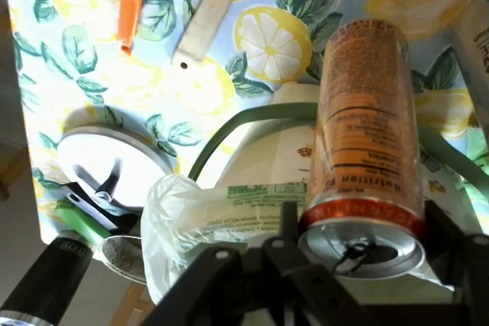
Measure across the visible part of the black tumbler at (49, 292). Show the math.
Physical size ≈ 8.4 cm
Opposite edges: (25, 274), (68, 306)
Size in the image = sqrt((68 - 25)^2 + (306 - 274)^2) = 54 px
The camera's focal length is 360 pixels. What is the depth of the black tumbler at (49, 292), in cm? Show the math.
Depth = focal length * physical size / size in the image = 360 * 8.4 / 54 = 56.0 cm
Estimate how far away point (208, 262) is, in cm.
11.1
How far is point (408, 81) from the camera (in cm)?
19.0
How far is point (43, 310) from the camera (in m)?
0.558
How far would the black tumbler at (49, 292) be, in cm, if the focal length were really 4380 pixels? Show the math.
Depth = focal length * physical size / size in the image = 4380 * 8.4 / 54 = 681.3 cm
